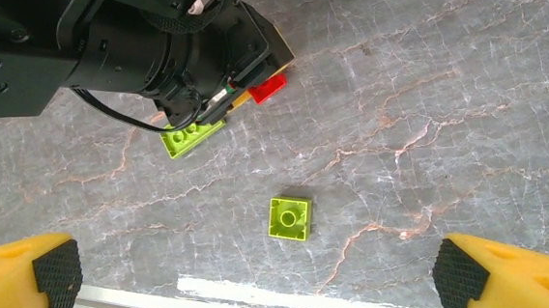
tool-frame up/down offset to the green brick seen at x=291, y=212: 142 millimeters down.
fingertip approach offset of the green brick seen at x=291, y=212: 175 millimeters.
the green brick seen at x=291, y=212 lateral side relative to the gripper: Right.
